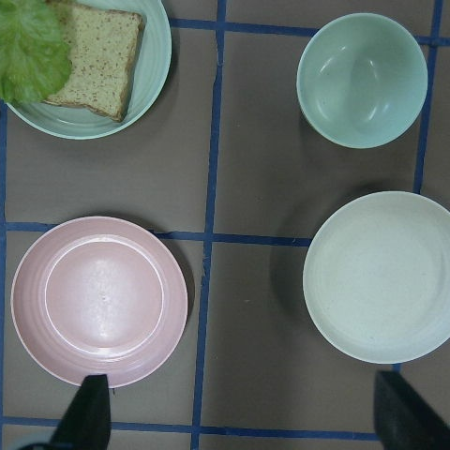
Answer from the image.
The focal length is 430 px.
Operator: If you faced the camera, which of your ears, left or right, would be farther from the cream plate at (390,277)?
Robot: Right
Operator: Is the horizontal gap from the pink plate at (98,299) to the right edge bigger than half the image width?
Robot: Yes
